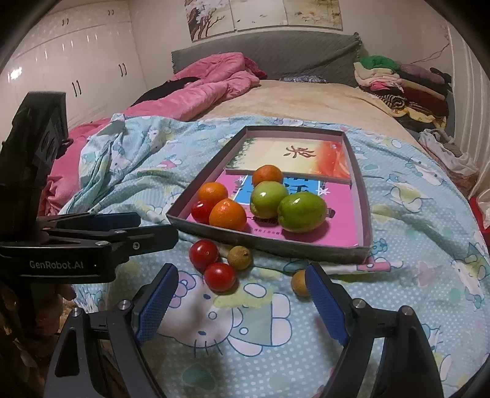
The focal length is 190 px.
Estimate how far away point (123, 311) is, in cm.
6.4
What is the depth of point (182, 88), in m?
1.124
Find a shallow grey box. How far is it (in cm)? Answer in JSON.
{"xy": [354, 254], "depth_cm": 14.4}
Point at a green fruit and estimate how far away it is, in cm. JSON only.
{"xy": [302, 212], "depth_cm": 17.4}
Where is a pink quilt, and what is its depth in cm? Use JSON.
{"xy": [230, 84], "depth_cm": 92.9}
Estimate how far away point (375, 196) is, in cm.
21.5
